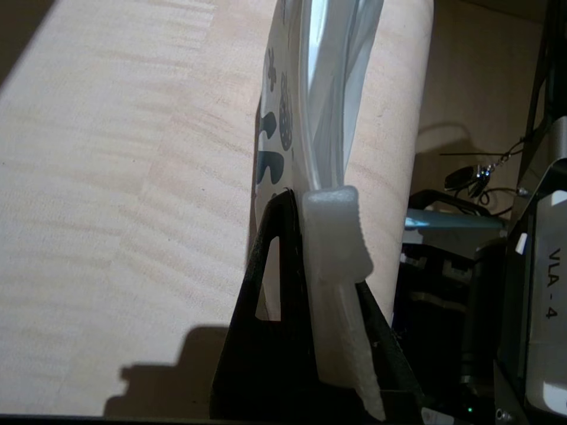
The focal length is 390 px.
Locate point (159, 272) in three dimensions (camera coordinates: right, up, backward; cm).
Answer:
(-5.3, -2.5, -15.9)

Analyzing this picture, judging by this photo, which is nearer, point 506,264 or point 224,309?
point 224,309

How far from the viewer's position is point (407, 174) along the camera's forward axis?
20.7 centimetres

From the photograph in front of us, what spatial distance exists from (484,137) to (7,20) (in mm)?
980

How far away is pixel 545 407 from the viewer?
291 millimetres

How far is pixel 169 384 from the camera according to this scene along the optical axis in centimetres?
14.7

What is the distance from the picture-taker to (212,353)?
154 millimetres

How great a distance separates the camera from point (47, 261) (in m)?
0.150

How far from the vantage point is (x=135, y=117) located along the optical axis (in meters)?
0.178

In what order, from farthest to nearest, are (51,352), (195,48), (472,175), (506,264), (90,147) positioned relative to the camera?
(472,175), (506,264), (195,48), (90,147), (51,352)

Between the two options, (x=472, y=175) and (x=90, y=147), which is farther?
(x=472, y=175)

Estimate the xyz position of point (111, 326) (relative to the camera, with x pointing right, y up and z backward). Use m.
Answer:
(-0.069, -0.046, -0.149)

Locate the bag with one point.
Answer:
[323, 88]

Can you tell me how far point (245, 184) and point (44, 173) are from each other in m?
0.089

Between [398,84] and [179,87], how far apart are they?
11.8cm

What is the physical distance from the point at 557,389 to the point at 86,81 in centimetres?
37.6

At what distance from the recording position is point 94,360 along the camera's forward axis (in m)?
0.144

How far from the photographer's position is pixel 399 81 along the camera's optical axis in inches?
8.47
